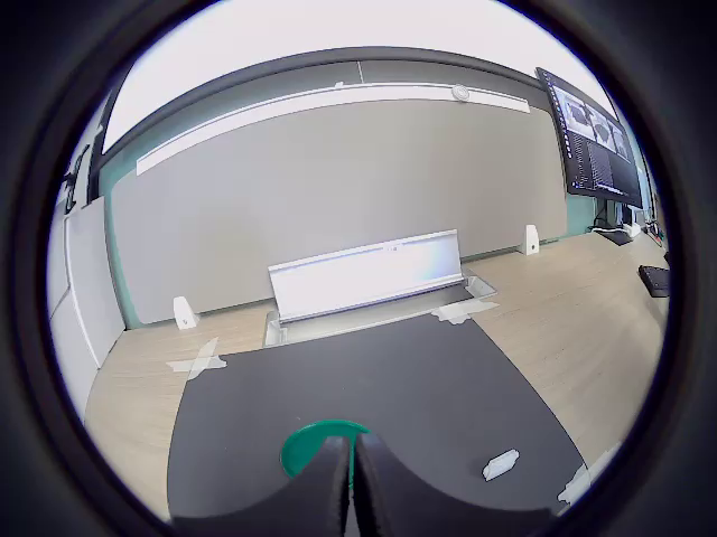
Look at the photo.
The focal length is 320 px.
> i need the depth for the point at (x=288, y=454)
0.228 m.
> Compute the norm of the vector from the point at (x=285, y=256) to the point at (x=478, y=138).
0.392 m.
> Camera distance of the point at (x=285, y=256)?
0.491 m.
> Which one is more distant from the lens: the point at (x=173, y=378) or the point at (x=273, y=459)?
The point at (x=173, y=378).
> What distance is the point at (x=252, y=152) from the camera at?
0.419 m.
